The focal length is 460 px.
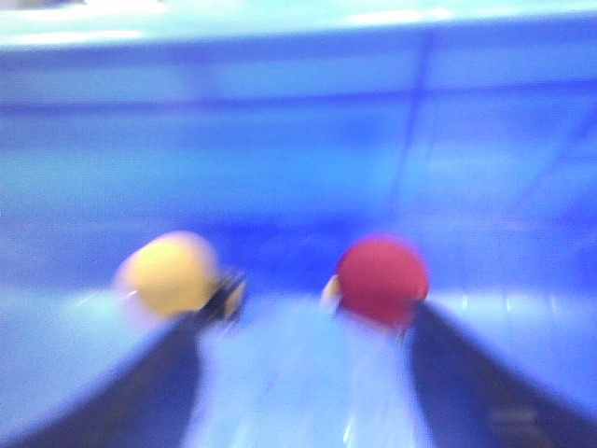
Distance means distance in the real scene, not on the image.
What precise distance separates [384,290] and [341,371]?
7.8cm

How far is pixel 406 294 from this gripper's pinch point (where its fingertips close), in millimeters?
77

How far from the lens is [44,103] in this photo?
0.169 metres

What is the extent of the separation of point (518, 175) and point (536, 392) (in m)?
0.149

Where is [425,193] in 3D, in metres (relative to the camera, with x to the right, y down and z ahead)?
(0.060, -0.010, 0.223)

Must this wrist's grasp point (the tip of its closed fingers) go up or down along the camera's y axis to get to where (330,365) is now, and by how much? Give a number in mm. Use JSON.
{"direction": "down", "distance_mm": 48}

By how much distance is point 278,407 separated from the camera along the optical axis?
0.237m

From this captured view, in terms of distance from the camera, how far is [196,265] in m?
0.191

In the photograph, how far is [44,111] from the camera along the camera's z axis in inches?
6.82

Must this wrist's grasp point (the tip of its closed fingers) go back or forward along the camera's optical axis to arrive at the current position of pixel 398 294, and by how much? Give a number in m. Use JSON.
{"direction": "forward", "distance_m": 0.065}

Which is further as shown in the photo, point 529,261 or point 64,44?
point 529,261

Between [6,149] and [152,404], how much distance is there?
175 mm

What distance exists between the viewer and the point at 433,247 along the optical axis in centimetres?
25.9

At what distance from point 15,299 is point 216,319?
0.136 metres

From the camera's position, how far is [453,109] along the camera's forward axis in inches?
6.35

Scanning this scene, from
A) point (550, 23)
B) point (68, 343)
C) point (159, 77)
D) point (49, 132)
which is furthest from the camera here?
point (68, 343)

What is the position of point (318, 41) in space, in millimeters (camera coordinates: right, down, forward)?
(5, -50, 134)

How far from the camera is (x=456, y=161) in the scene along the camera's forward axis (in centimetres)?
19.4

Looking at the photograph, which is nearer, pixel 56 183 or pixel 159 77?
pixel 159 77

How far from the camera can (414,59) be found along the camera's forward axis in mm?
139

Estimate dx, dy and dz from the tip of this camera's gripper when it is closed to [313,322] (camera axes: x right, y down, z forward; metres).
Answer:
(0.006, 0.028, 0.134)

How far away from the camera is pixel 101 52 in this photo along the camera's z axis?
0.142m

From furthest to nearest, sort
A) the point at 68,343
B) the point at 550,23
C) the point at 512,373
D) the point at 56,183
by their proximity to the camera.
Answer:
the point at 68,343, the point at 56,183, the point at 550,23, the point at 512,373

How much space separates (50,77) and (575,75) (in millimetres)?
169

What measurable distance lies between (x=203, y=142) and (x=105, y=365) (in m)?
0.147

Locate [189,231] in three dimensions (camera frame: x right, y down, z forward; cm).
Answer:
(-6.9, 1.0, 28.0)

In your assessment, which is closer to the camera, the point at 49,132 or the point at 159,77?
the point at 159,77
